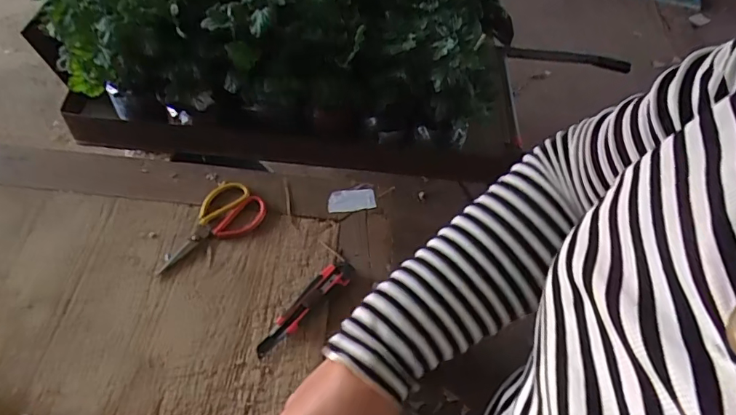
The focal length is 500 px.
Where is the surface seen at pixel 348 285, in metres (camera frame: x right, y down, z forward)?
(-0.030, 0.118, 0.765)

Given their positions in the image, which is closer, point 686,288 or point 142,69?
point 686,288

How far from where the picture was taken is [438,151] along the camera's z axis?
45.67 inches

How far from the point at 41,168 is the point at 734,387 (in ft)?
3.180

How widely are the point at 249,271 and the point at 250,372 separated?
15.5 cm

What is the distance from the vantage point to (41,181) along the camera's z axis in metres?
0.841

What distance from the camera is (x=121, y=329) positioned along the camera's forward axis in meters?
0.720

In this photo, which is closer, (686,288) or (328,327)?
(686,288)

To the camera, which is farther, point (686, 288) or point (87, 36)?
point (87, 36)

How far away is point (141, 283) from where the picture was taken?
0.757 metres

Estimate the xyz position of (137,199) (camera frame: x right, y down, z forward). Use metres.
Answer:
(-0.386, -0.014, 0.841)

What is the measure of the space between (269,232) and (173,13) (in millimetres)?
498

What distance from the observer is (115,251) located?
2.593ft

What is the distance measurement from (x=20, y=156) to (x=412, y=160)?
0.768 meters

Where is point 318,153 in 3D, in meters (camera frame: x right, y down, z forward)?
(-0.114, -0.122, 1.145)

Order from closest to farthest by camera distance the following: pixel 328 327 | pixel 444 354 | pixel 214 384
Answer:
pixel 444 354, pixel 214 384, pixel 328 327

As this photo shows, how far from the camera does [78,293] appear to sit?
0.757 m

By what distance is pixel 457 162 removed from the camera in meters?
1.247

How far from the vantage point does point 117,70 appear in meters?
1.062

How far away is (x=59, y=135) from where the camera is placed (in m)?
1.946

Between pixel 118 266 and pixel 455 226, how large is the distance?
0.599 m

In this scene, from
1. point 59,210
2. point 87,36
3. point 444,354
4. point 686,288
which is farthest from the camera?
point 87,36

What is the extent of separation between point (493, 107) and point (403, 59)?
24.3 cm
